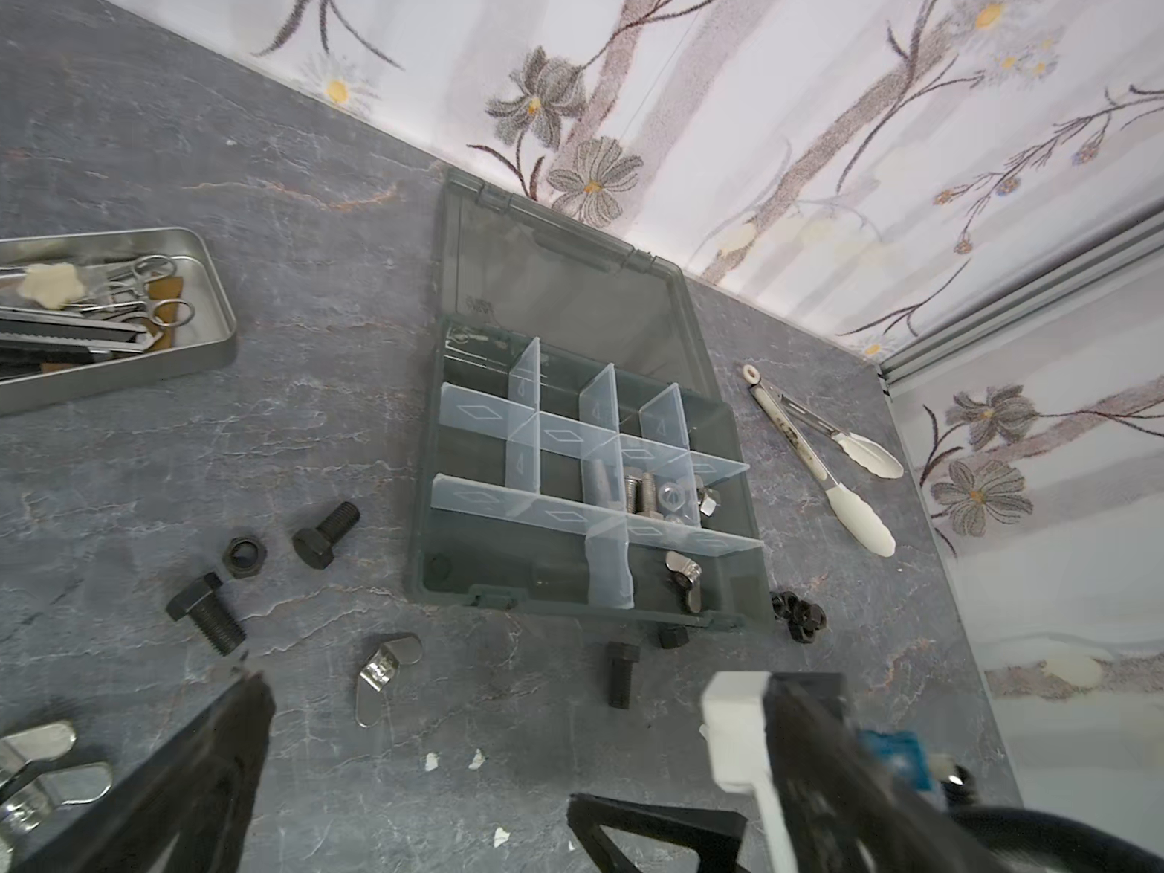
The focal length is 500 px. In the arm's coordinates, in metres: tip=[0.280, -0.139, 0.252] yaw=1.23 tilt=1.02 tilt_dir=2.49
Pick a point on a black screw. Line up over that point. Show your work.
Black screw: at (315, 543)
Spot straight below the gripper: (320, 706)
Gap right in the picture ≈ -0.019 m
Gap up in the picture ≈ 0.081 m
Picture right, in the arm's axes = (cos(yaw), sin(yaw)) = (cos(1.23), sin(1.23)) = (0.334, 0.942)
Picture up, in the arm's axes = (-sin(yaw), cos(yaw)) = (-0.942, 0.334)
Move = gap right × picture right + gap up × picture up = -0.019 × (0.334, 0.942) + 0.081 × (-0.942, 0.334) = (-0.083, 0.009) m
New position = tip + move = (0.280, -0.139) + (-0.083, 0.009) = (0.197, -0.130) m
Distance to move = √((-0.083)² + 0.009²) = 0.083 m
Lined up already (within 0.02 m)? 0.083 ≥ 0.02, so no
